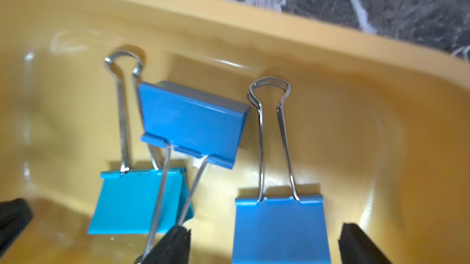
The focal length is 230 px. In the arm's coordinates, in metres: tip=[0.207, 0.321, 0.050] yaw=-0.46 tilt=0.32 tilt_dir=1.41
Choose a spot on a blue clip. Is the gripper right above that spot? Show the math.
Blue clip: at (280, 232)
Where the gripper would land: (269, 186)
Error right in the image ≈ 0.007 m
Error up in the image ≈ -0.019 m
Image right, in the arm's axes = (cos(yaw), sin(yaw)) = (cos(-0.46), sin(-0.46)) = (0.896, -0.444)
Image up, in the arm's axes = (-sin(yaw), cos(yaw)) = (0.444, 0.896)
Move = error right * image right + error up * image up = 0.007 * (0.896, -0.444) + (-0.019) * (0.444, 0.896) = (-0.002, -0.020) m
New position = tip + move = (0.207, 0.321) + (-0.002, -0.020) = (0.205, 0.301) m
Length of the move = sqrt((-0.002)^2 + (-0.020)^2) = 0.02010 m
Lined up (within 0.02 m)? 0.02010 >= 0.02, so no
